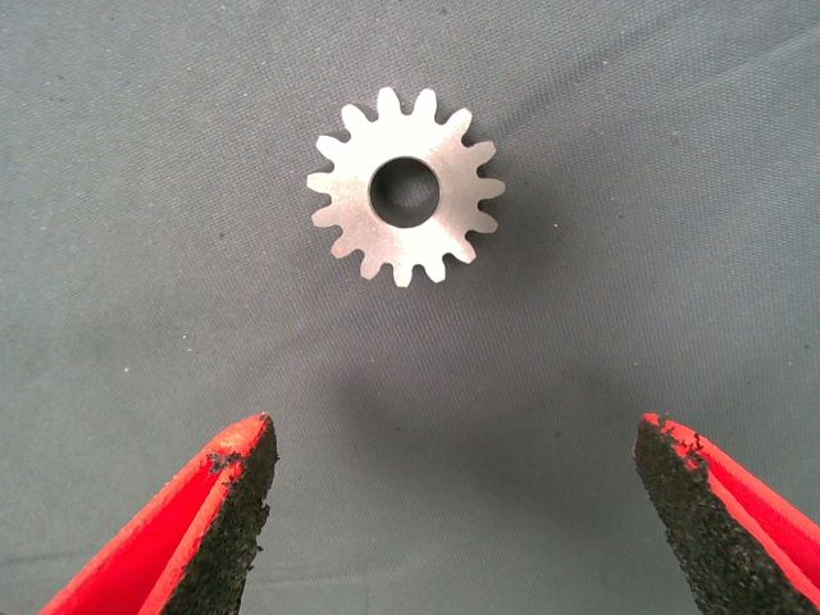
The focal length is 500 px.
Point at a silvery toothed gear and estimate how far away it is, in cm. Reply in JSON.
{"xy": [400, 135], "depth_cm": 11.8}
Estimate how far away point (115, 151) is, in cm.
12.4
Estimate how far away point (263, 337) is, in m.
0.14
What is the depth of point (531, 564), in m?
0.18
